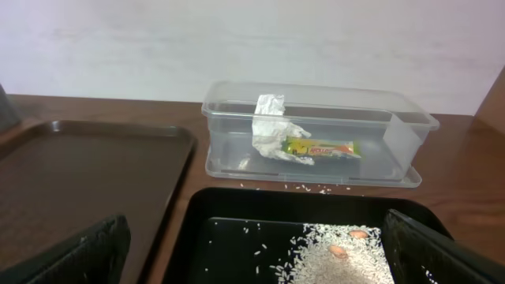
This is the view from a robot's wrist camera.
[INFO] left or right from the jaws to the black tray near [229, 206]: left
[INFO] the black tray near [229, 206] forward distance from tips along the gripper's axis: 6.9 inches
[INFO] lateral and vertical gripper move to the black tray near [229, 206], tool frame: 1.0 inches left and 5.0 inches down
